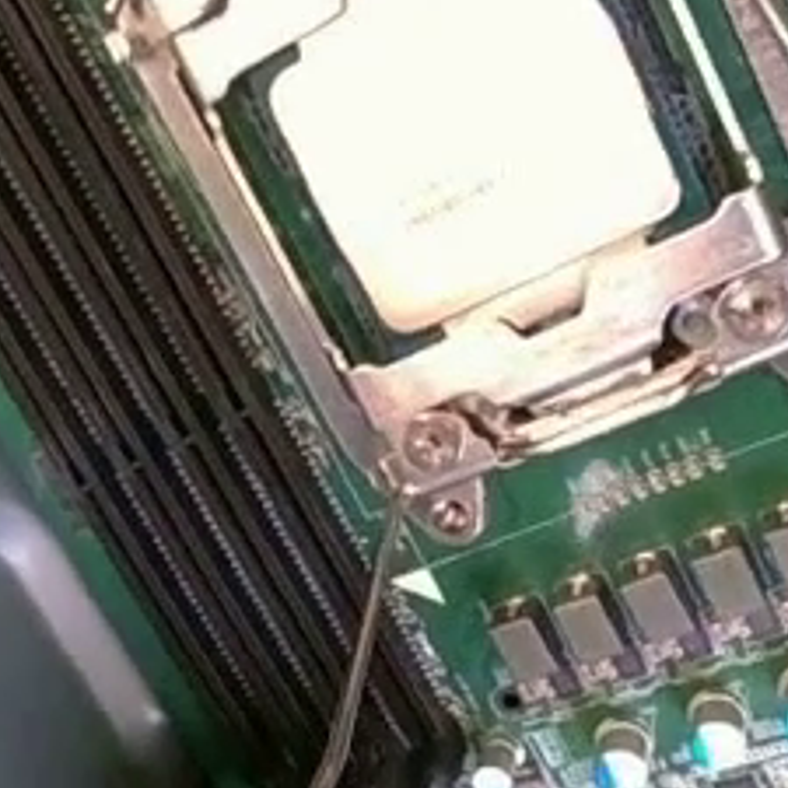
Carrying the thin lever to the cpu means a horizontal move to the right in the frame.
The way the cpu must go, vertically in the frame, to land at the thin lever is down.
